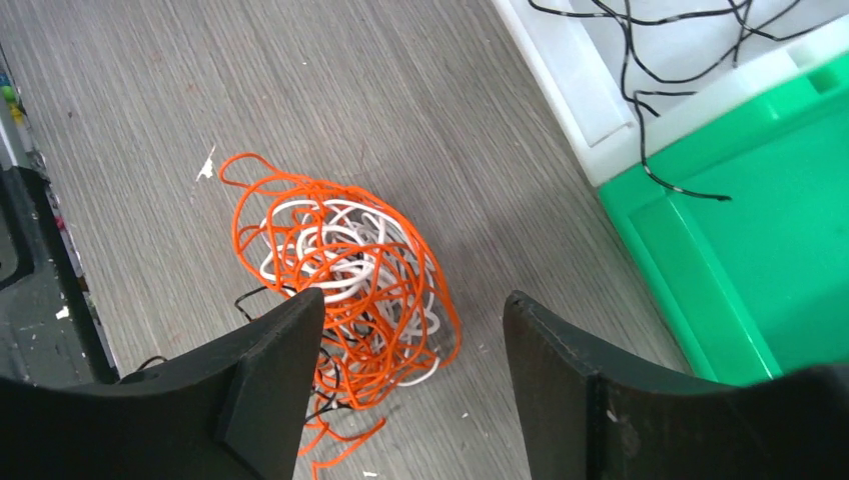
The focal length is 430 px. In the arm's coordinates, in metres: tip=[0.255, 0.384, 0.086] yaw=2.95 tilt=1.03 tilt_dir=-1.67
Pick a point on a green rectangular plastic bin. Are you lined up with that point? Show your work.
Green rectangular plastic bin: pixel (741, 259)
Spot straight below the gripper: (424, 299)
Gap right in the picture ≈ 0.141 m
Gap up in the picture ≈ 0.017 m
Picture right, in the arm's axes = (cos(yaw), sin(yaw)) = (cos(2.95), sin(2.95)) = (-0.982, 0.190)
Picture up, in the arm's axes = (-sin(yaw), cos(yaw)) = (-0.190, -0.982)
Move = gap right · picture right + gap up · picture up = 0.141 · (-0.982, 0.190) + 0.017 · (-0.190, -0.982) = (-0.142, 0.010) m
Target = tip + move = (0.255, 0.384) + (-0.142, 0.010) = (0.113, 0.394) m
Distance to move = √((-0.142)² + 0.010²) = 0.142 m
Lined up (within 0.02 m)? 0.142 ≥ 0.02, so no
